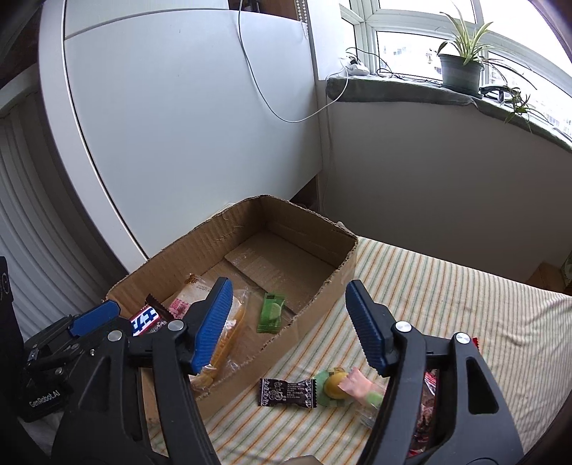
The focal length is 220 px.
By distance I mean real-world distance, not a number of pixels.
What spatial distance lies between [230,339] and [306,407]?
94 mm

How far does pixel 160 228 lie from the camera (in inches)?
12.54

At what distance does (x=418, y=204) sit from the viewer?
2.010ft

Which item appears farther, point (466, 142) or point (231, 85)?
point (466, 142)

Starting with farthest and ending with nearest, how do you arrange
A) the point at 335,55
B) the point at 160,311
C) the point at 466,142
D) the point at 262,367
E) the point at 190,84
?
the point at 335,55, the point at 466,142, the point at 190,84, the point at 160,311, the point at 262,367

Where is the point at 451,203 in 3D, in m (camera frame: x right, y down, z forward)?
(0.505, -0.068, 0.539)

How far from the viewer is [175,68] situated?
24.5 centimetres

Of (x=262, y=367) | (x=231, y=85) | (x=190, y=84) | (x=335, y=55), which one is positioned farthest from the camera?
(x=335, y=55)

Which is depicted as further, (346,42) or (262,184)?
(346,42)

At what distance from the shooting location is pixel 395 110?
50.1cm

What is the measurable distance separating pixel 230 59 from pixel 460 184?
26.20 inches

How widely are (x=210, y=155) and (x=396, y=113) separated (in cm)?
50.0

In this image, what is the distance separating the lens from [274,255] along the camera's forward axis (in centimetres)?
29.2

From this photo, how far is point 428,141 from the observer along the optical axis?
49.1 centimetres

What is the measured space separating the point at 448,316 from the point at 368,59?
1.16 m

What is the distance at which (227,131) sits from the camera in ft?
1.26

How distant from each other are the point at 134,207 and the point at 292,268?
24.7cm

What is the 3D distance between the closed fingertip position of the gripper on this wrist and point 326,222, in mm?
123

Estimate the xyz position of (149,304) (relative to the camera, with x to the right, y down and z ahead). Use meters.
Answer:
(-0.138, 0.079, 0.179)

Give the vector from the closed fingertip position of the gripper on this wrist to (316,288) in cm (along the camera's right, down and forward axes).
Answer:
(3.3, 3.5, 11.5)

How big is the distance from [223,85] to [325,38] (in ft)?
1.58

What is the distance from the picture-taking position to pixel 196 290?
0.21 m

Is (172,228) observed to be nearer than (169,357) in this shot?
No

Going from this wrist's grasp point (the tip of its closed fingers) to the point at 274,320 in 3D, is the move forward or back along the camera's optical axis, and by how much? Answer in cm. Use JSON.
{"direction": "forward", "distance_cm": 8.3}

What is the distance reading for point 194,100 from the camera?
300 mm

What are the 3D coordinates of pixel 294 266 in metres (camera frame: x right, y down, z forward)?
(0.009, 0.051, 0.273)

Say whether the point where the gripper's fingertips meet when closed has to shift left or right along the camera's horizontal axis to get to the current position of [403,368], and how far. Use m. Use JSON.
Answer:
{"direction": "right", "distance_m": 0.035}
